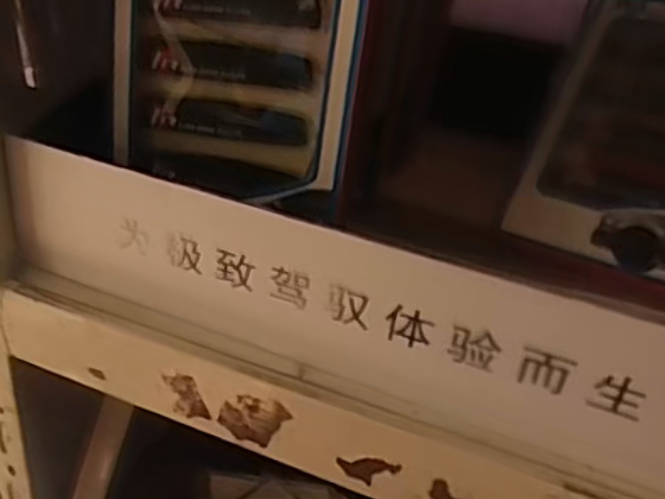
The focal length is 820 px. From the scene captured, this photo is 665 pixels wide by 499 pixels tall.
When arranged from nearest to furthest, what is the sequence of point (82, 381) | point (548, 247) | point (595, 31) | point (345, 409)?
point (345, 409), point (82, 381), point (548, 247), point (595, 31)

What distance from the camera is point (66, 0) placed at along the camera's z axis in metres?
0.50

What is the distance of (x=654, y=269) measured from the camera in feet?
1.56

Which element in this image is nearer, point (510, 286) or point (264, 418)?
point (510, 286)

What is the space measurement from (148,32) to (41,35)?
0.11m

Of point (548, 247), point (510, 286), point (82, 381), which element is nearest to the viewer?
point (510, 286)

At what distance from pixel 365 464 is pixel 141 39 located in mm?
241

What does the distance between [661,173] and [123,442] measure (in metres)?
0.46

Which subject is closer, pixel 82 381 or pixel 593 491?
pixel 593 491

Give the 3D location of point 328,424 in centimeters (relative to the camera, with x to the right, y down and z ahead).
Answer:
(-0.4, 8.5, 39.8)

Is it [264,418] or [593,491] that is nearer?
[593,491]

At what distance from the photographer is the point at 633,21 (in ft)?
1.78

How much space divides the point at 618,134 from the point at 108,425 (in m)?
0.46

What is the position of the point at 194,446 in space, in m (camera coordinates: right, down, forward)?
(-0.126, 0.178, 0.720)

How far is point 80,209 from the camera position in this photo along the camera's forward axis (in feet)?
1.37

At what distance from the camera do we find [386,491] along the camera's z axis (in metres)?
0.40

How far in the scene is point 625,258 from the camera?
19.00 inches

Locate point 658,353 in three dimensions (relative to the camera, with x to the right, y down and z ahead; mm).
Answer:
(123, 41, 343)

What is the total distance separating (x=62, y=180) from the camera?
414mm

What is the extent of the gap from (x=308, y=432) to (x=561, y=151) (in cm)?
23.9

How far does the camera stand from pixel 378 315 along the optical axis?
378mm

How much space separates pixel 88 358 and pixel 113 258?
0.202ft

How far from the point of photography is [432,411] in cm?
38.7
